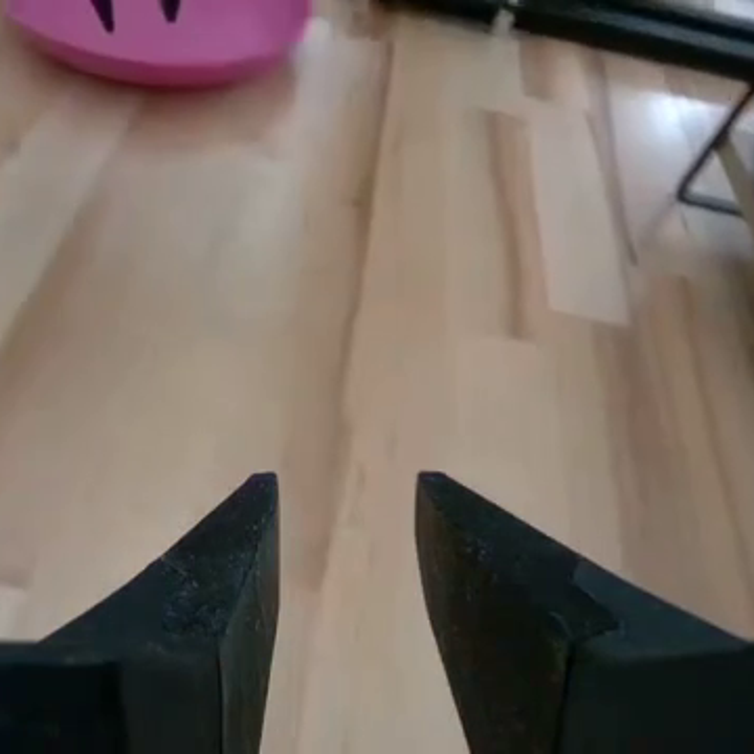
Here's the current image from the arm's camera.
Splitting the image down the middle, would the left piece hold more or less of the magenta plate @ (158, 42) than the right piece?
A: more B: less
A
Compared with panning left, does panning the camera right carry less or more chance of the magenta plate @ (158, 42) blocking the middle of the view?
A: more B: less
B
